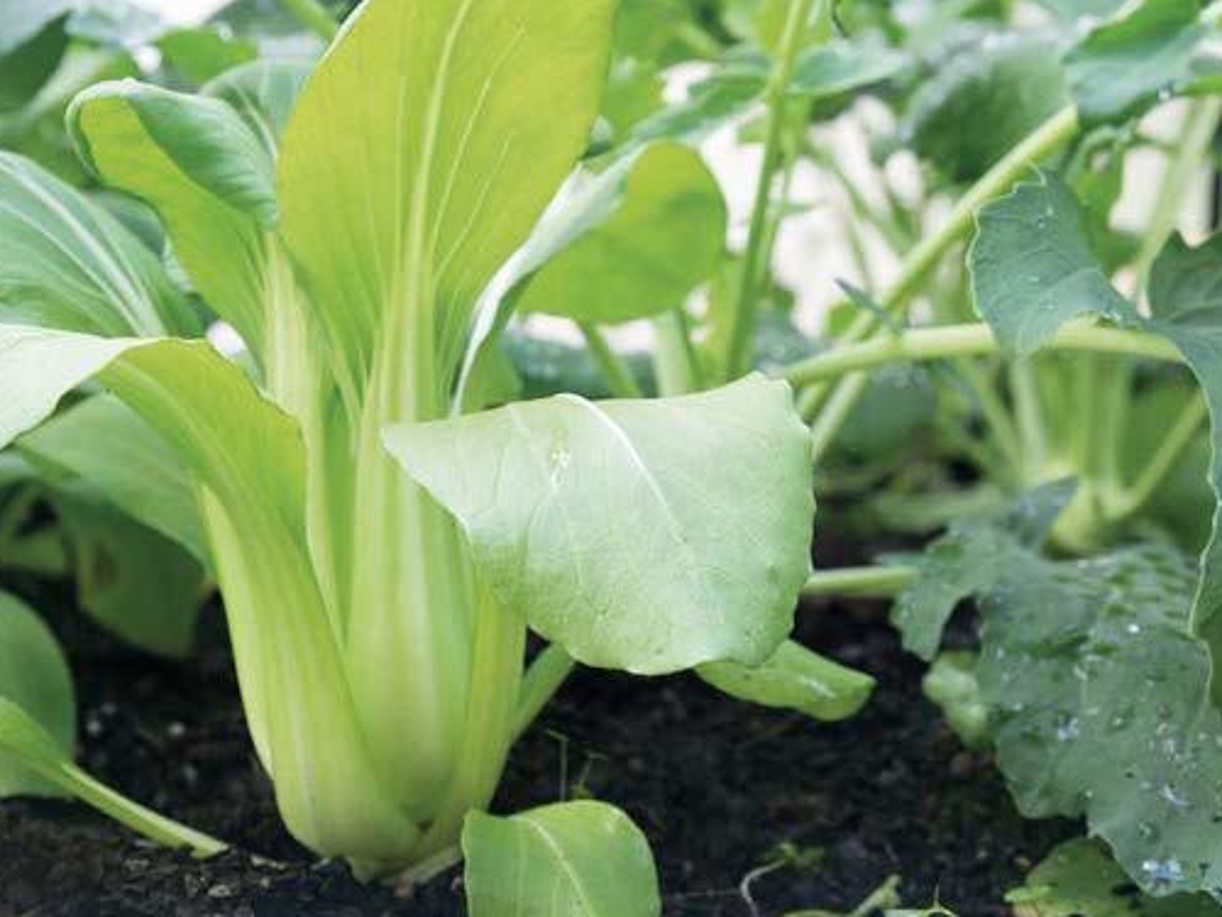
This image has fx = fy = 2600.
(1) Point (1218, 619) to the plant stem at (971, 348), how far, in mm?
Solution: 101 millimetres.
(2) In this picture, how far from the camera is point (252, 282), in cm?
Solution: 62.3 centimetres.
